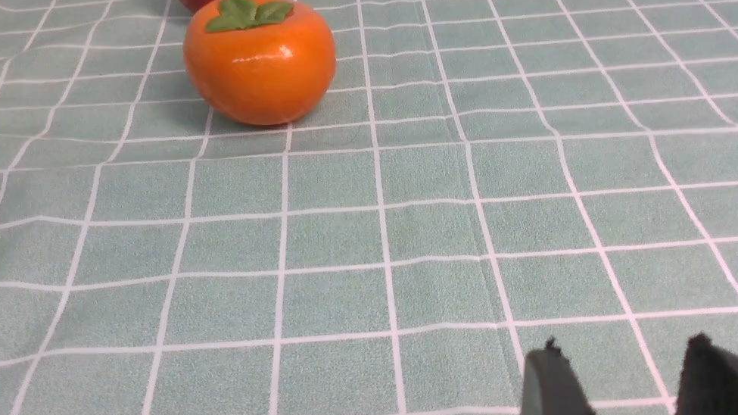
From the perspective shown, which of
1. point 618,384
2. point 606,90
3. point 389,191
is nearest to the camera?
point 618,384

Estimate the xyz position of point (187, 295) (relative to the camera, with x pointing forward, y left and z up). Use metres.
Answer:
(0.299, 0.080, -0.039)

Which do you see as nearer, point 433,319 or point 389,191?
point 433,319

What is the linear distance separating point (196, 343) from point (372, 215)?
0.105m

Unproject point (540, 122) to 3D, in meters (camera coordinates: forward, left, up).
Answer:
(0.388, -0.096, 0.047)

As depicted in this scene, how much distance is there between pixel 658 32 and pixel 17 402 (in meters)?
0.425

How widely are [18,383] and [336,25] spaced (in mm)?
324

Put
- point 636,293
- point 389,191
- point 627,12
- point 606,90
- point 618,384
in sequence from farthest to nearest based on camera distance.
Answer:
point 627,12 → point 606,90 → point 389,191 → point 636,293 → point 618,384

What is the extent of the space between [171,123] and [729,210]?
0.984ft

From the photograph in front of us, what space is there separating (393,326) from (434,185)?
0.311ft

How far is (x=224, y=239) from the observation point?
326 mm

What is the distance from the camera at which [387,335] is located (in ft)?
0.909

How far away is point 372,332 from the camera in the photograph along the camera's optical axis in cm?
27.9

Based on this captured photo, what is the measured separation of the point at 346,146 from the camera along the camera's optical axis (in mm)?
379

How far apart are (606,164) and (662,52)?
0.129 metres

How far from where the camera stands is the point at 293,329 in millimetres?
282

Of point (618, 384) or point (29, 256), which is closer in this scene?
point (618, 384)

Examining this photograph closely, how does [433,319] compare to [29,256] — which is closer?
[433,319]

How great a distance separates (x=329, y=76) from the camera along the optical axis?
1.289 feet

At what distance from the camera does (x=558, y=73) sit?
42.7cm

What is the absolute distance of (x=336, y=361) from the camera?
0.268 meters

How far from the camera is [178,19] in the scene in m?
0.516

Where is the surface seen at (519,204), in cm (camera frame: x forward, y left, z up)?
(33.4, -7.3, 0.1)
